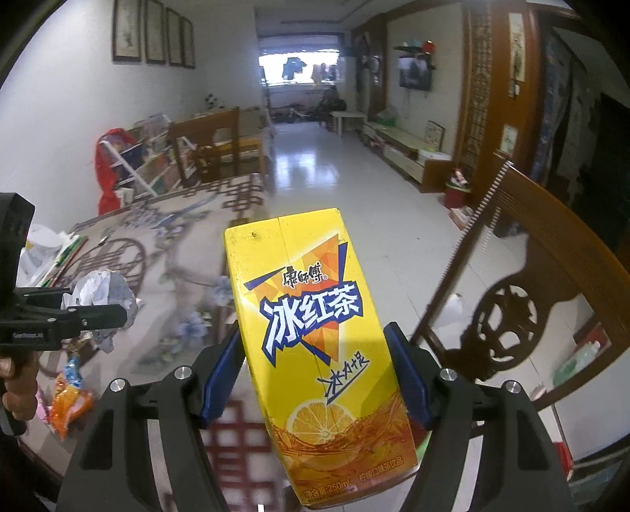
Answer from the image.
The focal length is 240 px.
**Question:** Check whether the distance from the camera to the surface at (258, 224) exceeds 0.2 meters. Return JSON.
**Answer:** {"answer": false}

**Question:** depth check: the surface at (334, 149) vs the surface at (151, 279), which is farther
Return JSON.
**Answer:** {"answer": "surface at (334, 149)"}

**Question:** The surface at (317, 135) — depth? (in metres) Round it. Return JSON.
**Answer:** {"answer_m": 4.1}

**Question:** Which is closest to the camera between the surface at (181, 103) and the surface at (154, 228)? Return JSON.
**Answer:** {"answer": "surface at (154, 228)"}

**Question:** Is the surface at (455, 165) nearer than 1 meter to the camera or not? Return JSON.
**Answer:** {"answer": false}

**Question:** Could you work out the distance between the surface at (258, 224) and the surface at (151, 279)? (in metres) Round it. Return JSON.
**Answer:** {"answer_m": 0.4}

